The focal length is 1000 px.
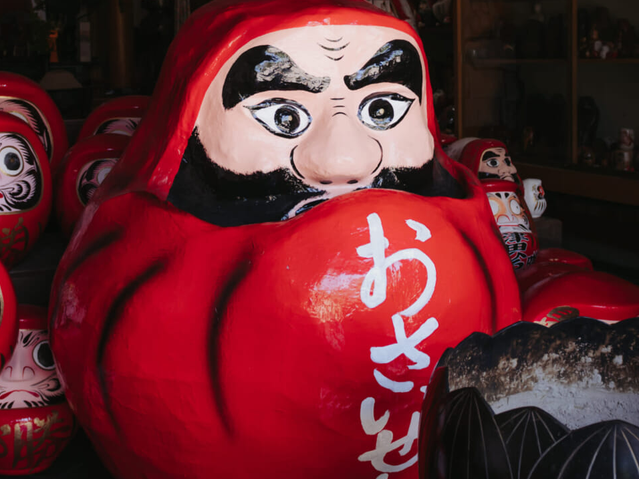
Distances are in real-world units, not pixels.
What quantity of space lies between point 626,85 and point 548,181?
79cm

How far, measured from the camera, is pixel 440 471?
158cm

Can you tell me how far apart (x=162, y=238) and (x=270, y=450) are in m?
0.55

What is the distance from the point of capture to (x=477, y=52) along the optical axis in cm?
740

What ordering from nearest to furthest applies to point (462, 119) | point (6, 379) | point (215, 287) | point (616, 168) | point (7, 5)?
point (215, 287) → point (6, 379) → point (616, 168) → point (462, 119) → point (7, 5)

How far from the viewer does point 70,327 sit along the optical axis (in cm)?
249

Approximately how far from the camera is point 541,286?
3.26 metres

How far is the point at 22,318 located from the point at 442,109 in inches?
207

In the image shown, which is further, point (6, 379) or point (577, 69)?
point (577, 69)

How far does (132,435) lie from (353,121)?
92 cm

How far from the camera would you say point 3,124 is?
3.06 m

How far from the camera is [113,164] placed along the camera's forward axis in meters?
3.31

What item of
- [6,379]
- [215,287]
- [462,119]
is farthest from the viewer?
[462,119]

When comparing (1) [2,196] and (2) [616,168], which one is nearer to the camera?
(1) [2,196]

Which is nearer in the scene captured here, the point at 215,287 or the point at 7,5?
the point at 215,287

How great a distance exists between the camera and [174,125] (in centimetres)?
241

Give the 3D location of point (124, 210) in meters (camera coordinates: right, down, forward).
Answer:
(-0.49, -0.07, 2.46)

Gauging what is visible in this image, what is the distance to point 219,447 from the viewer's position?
7.59 ft

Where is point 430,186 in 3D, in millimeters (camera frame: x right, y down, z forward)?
(278, -138, 2573)

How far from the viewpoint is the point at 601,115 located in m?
6.58

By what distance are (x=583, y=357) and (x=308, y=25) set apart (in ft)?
3.22

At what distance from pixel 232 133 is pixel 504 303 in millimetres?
790

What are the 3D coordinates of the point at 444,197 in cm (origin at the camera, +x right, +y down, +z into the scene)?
(31, -11, 253)
